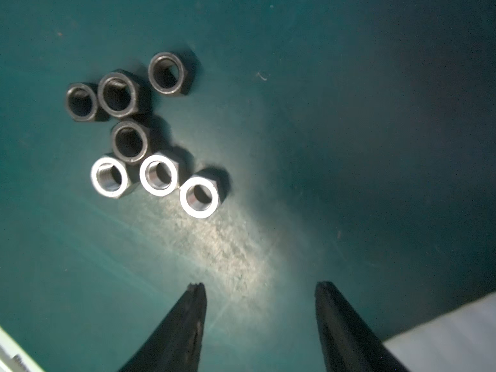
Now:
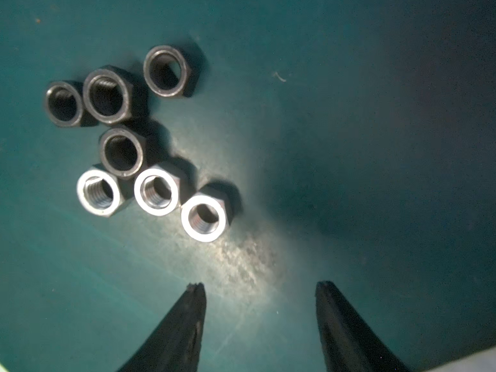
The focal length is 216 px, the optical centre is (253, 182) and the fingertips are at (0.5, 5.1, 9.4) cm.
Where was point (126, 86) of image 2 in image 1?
[133, 85]
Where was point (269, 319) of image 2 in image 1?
[259, 291]
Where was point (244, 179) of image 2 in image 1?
[234, 164]
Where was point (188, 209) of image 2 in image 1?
[185, 189]
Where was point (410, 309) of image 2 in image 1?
[381, 278]
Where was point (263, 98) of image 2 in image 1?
[248, 95]
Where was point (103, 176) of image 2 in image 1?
[114, 162]
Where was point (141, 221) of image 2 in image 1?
[145, 204]
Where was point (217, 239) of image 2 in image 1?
[211, 217]
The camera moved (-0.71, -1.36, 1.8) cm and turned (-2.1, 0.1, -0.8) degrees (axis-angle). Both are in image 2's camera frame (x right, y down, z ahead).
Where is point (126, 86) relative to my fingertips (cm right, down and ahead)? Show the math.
Match in image 1: (133, 85)
Lens distortion: small, but non-square pixels can throw off triangulation
Depth: about 9.8 cm
Right of the camera: about -5.8 cm
Down from the camera: about -4.0 cm
Offset = (right, down, depth) - fingertips = (-5.8, -4.0, 9.8) - (0.5, 5.1, 9.4) = (-6.3, -9.1, 0.4) cm
Between the fingers? no
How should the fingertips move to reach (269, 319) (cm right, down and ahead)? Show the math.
Match in image 1: (259, 291)
Lens distortion: small
With the camera's turn undone = (259, 291) rotated by (2.1, -0.1, 0.8) degrees = (257, 281)
Parallax in y = 281 - 319 = -38 px
Pixels from centre = 281 - 182 = 99 px
Depth = (focal length * move down - pixels from centre * move ahead) / parallax = (216 * (-1.36) - 99 * 1.8) / (-38) = (-293.76 - 178.2) / (-38) = -471.96 / (-38) = 12.4 cm
Right of the camera: about 0.9 cm
Down from the camera: about 7.4 cm
Offset = (right, down, depth) - fingertips = (0.9, 7.4, 12.4) - (0.5, 5.1, 9.4) = (0.4, 2.3, 3.0) cm
Between the fingers? no
